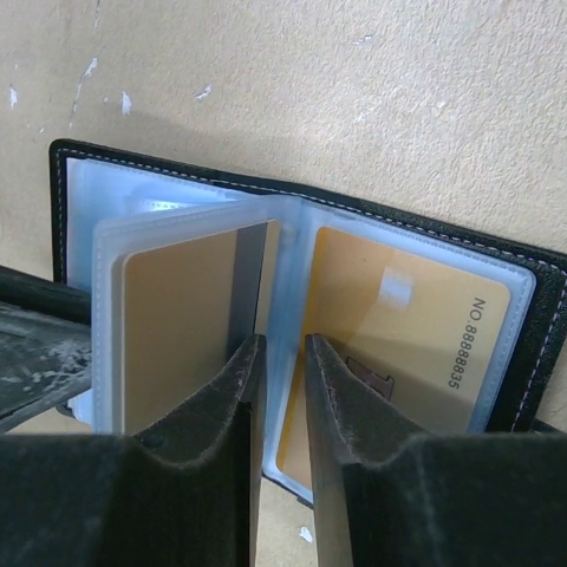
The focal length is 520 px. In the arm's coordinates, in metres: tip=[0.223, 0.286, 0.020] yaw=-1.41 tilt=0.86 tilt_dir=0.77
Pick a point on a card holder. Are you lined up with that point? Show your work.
Card holder: at (241, 254)
Spot straight below the gripper: (296, 339)
Error right in the image ≈ -0.005 m
Error up in the image ≈ 0.027 m
Image right, in the arm's axes = (cos(yaw), sin(yaw)) = (cos(-1.41), sin(-1.41)) = (0.160, -0.987)
Image up, in the arm's axes = (-sin(yaw), cos(yaw)) = (0.987, 0.160)
Move = error right · image right + error up · image up = -0.005 · (0.160, -0.987) + 0.027 · (0.987, 0.160) = (0.026, 0.009) m
New position = tip + move = (0.223, 0.286) + (0.026, 0.009) = (0.249, 0.295) m
Length of the move = √(0.026² + 0.009²) = 0.028 m
Lined up (within 0.02 m)? 0.028 ≥ 0.02, so no
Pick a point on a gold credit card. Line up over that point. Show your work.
Gold credit card: at (404, 312)
Spot straight below the gripper: (296, 339)
Error right in the image ≈ 0.032 m
Error up in the image ≈ 0.013 m
Image right, in the arm's axes = (cos(yaw), sin(yaw)) = (cos(-1.41), sin(-1.41)) = (0.160, -0.987)
Image up, in the arm's axes = (-sin(yaw), cos(yaw)) = (0.987, 0.160)
Move = error right · image right + error up · image up = 0.032 · (0.160, -0.987) + 0.013 · (0.987, 0.160) = (0.018, -0.030) m
New position = tip + move = (0.223, 0.286) + (0.018, -0.030) = (0.241, 0.256) m
Length of the move = √(0.018² + (-0.030)²) = 0.035 m
Lined up before the move (within 0.02 m)? 0.035 ≥ 0.02, so no
